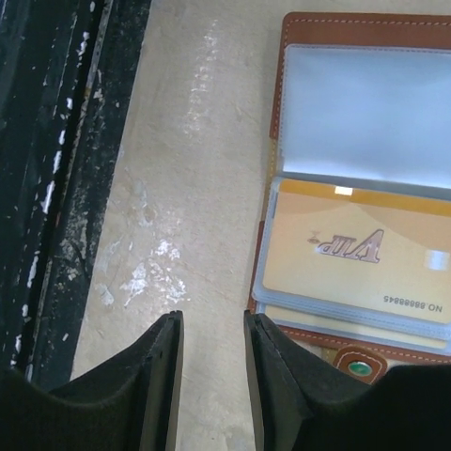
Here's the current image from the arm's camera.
[request] Please provide the camera-relative position of the gold credit card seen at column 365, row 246 as an (x, y, z) triple in cm, using the convention x right, y down, z forward.
[reply] (6.8, 0.8, 18.9)
